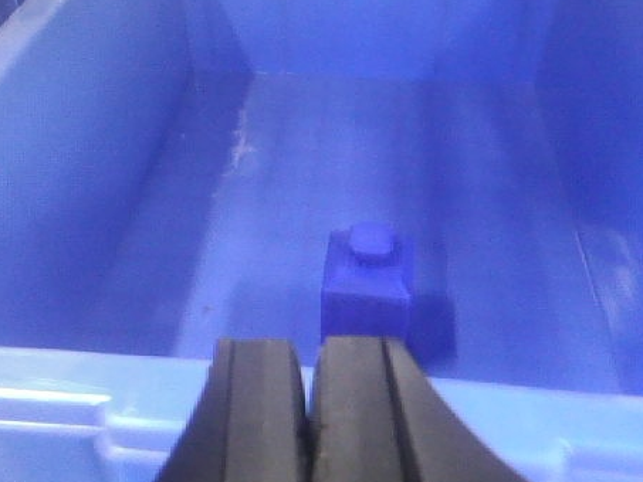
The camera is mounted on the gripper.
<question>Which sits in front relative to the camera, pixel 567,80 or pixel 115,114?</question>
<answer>pixel 115,114</answer>
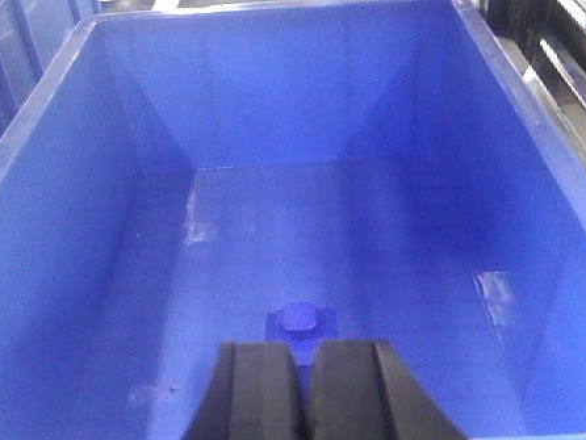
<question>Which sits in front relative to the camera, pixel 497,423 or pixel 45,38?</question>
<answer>pixel 497,423</answer>
